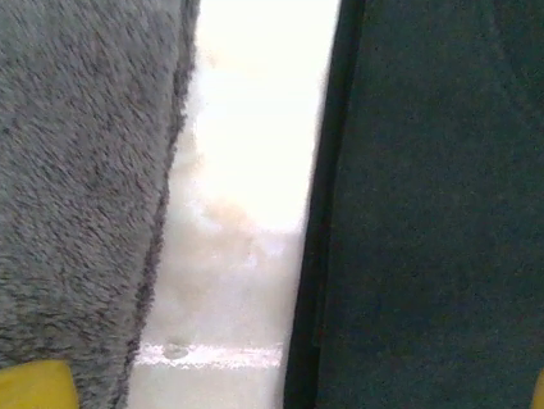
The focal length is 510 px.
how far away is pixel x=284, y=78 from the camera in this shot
6.5 in.
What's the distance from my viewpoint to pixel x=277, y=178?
6.6 in.
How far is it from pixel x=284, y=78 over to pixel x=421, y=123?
1.9 in.
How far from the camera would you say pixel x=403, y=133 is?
6.6 in.
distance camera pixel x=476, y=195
7.1 in.
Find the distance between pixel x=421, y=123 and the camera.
6.7 in.
